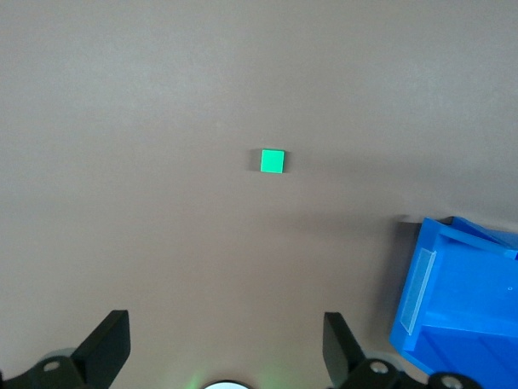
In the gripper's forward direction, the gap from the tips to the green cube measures 15.2 in.
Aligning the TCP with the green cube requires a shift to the right.
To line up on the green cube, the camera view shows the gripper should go up.
